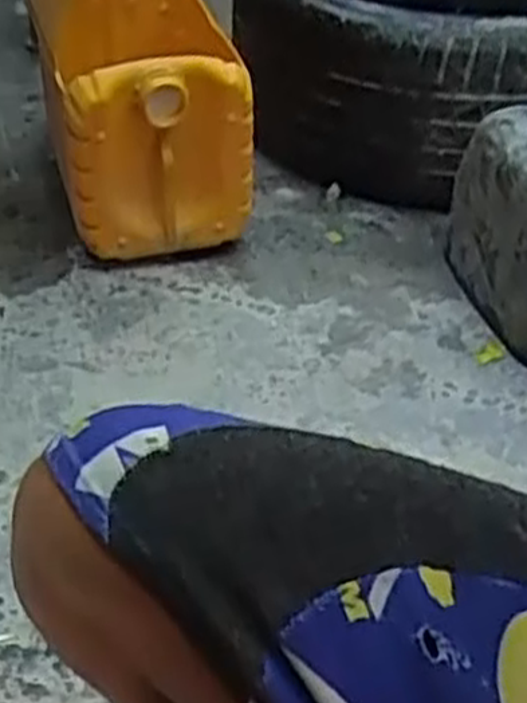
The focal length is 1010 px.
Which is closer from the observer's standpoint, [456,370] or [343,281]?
[456,370]

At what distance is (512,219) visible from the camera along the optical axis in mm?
1171

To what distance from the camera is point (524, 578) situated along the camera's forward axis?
1.371ft

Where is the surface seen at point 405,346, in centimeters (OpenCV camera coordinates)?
(16.8, -0.4, 121.4)

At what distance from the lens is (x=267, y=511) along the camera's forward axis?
0.385 meters

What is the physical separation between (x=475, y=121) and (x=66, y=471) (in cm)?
102.6

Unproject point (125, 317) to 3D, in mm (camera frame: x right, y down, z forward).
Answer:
(-173, -43, 1255)

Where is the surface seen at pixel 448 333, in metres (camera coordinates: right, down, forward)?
(0.222, -0.020, 1.239)

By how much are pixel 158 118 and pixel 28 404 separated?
0.375 meters

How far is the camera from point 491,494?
0.448 m

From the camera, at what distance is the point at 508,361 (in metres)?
1.192

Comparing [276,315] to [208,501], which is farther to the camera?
[276,315]

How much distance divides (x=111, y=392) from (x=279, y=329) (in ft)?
0.725

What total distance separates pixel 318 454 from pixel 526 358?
32.87 inches

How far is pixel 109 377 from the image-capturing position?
3.850 ft

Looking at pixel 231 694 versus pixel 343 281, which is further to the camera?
pixel 343 281

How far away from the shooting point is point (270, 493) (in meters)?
0.392

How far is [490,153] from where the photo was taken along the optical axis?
3.968ft

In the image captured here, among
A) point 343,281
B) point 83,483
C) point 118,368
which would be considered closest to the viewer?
point 83,483

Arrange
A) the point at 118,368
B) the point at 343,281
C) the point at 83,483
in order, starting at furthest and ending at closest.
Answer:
the point at 343,281 → the point at 118,368 → the point at 83,483

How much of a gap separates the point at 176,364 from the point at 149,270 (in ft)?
0.656

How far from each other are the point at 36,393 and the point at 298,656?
2.682 ft

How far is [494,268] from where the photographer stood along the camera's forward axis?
4.000ft
